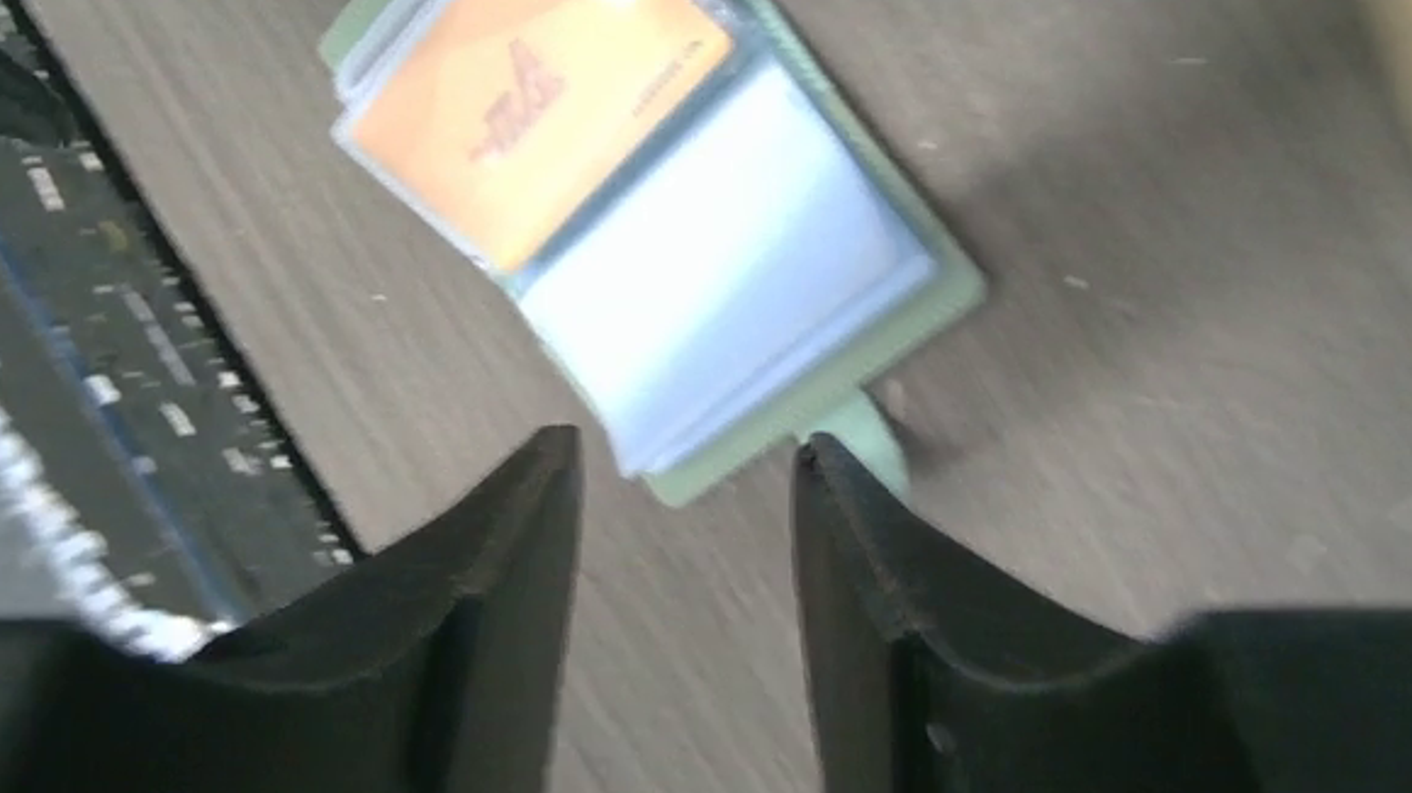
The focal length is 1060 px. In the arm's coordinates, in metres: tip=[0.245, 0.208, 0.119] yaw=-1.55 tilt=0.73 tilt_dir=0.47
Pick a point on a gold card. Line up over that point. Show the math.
Gold card: at (573, 45)
Spot straight below the gripper: (851, 307)
Error right in the picture ~ -0.066 m
Error up in the picture ~ 0.059 m
Picture right, in the arm's axes = (cos(yaw), sin(yaw)) = (cos(-1.55), sin(-1.55)) = (0.021, -1.000)
Picture up, in the arm's axes = (-sin(yaw), cos(yaw)) = (1.000, 0.021)
Move = error right * picture right + error up * picture up = -0.066 * (0.021, -1.000) + 0.059 * (1.000, 0.021) = (0.058, 0.067) m
Goal = tip + move = (0.245, 0.208) + (0.058, 0.067) = (0.303, 0.275) m
Distance to move = sqrt(0.058**2 + 0.067**2) = 0.089 m
Lined up before moving (within 0.02 m)? 0.089 >= 0.02, so no
